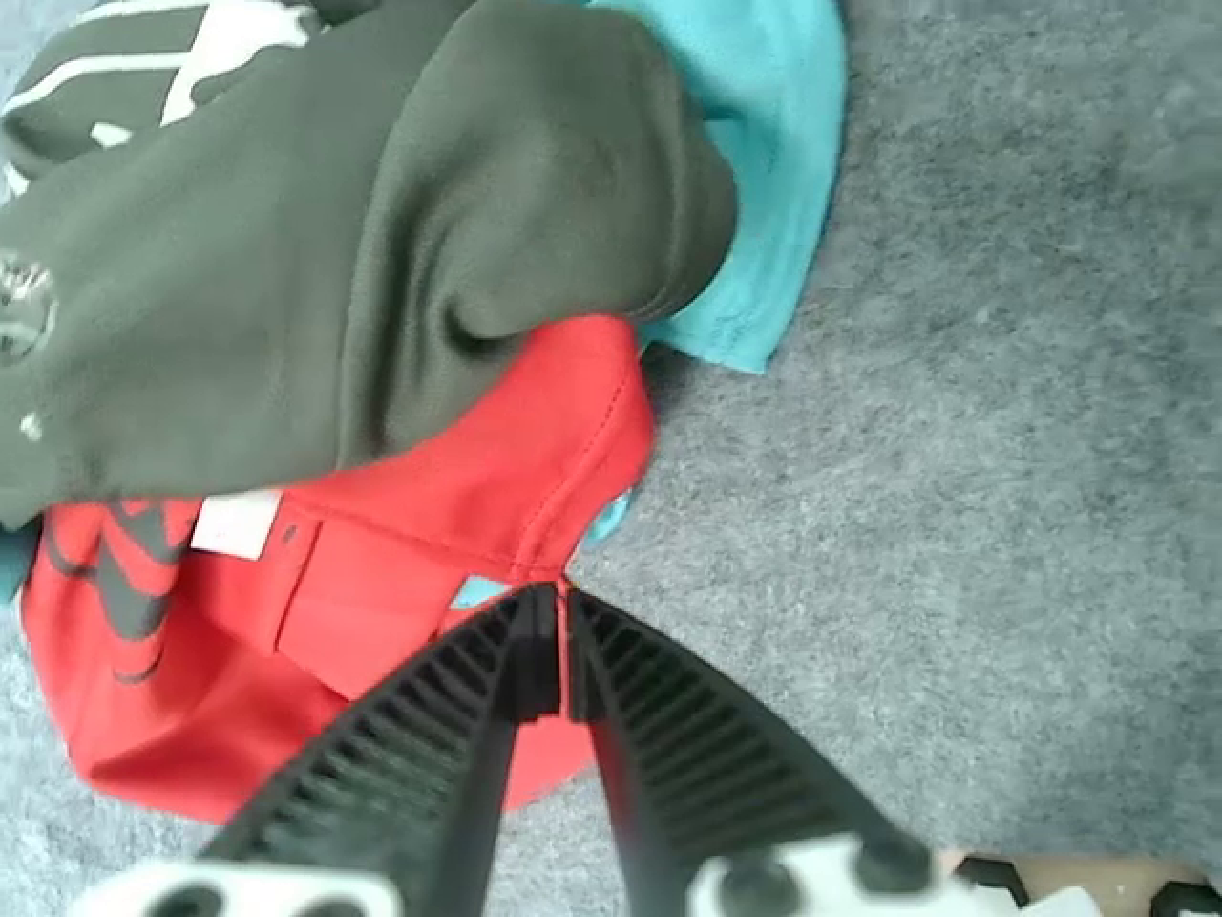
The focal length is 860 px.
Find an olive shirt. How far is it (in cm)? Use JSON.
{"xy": [384, 251], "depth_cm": 16.8}
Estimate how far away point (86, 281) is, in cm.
17.0
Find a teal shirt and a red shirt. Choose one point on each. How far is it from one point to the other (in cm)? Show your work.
Teal shirt: pixel (764, 115), depth ~ 21.7 cm
Red shirt: pixel (442, 518), depth ~ 20.4 cm
Offset across the image ~ 12.7 cm
Depth offset = 21.7 - 20.4 = 1.3 cm
Straight-line distance = sqrt(offset across the image**2 + depth offset**2) = sqrt(12.7**2 + 1.3**2) = 12.8 cm
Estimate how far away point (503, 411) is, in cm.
19.5
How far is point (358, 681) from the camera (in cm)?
25.0
